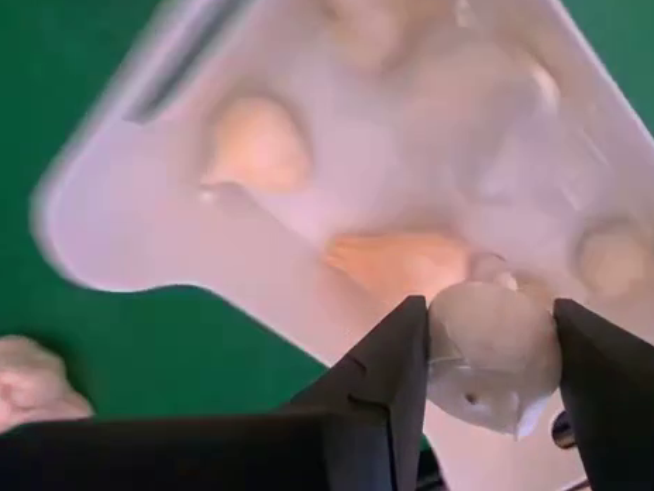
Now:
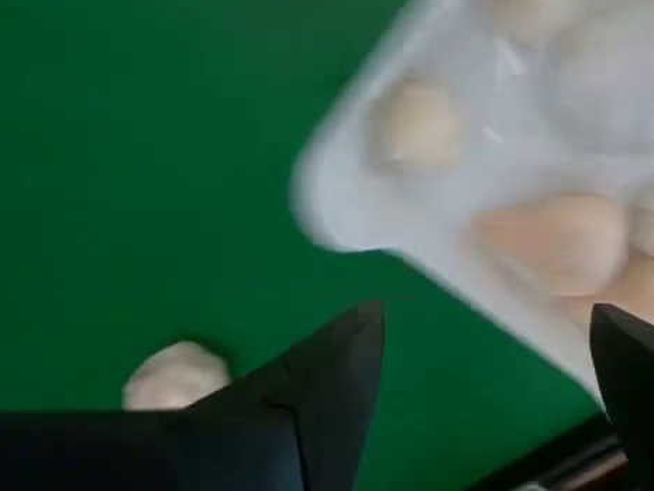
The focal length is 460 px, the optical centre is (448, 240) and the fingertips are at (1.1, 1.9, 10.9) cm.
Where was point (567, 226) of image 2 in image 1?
[412, 261]
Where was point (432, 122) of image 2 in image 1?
[262, 140]
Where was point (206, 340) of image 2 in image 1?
[43, 337]
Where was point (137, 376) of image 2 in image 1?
out of view
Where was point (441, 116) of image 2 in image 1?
[275, 135]
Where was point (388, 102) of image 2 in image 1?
[222, 107]
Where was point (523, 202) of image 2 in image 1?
[375, 229]
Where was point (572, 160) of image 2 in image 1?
[426, 193]
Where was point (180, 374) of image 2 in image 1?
out of view
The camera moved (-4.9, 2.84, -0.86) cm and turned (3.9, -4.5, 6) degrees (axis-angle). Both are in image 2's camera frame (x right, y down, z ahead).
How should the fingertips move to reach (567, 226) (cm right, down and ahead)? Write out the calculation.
Match in image 1: (412, 261)
Lens distortion: small
Corrected for the turn = (412, 261) rotated by (-3.9, 4.5, -6) degrees = (452, 294)
Shift in x = 452 - 567 = -115 px
Pixels from centre = 452 - 448 = 4 px
Depth = (focal length * move right - pixels from centre * move ahead) / shift = (460 * (-4.9) - 4 * (-0.86)) / (-115) = (-2254 - (-3.44)) / (-115) = -2250.56 / (-115) = 19.6 cm
Right of the camera = (x - centre x) * depth / focal length = (567 - 448) * 19.6 / 460 = 5.1 cm
Down from the camera = (y - centre y) * depth / focal length = (226 - 240) * 19.6 / 460 = -0.6 cm
From the fingertips = (right, down, depth) - fingertips = (5.1, -0.6, 19.6) - (1.1, 1.9, 10.9) = (4.0, -2.5, 8.7) cm
Between the fingers? no
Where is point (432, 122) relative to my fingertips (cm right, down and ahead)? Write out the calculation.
Match in image 1: (262, 140)
Lens distortion: small
Corrected for the turn = (262, 140) rotated by (-3.9, 4.5, -6) degrees = (297, 192)
Shift in x = 297 - 432 = -135 px
Pixels from centre = 297 - 448 = -151 px
Depth = (focal length * move right - pixels from centre * move ahead) / shift = (460 * (-4.9) - (-151) * (-0.86)) / (-135) = (-2254 - 129.86) / (-135) = -2383.86 / (-135) = 17.7 cm
Right of the camera = (x - centre x) * depth / focal length = (432 - 448) * 17.7 / 460 = -0.6 cm
Down from the camera = (y - centre y) * depth / focal length = (122 - 240) * 17.7 / 460 = -4.5 cm
From the fingertips = (right, down, depth) - fingertips = (-0.6, -4.5, 17.7) - (1.1, 1.9, 10.9) = (-1.7, -6.4, 6.8) cm
Between the fingers? no
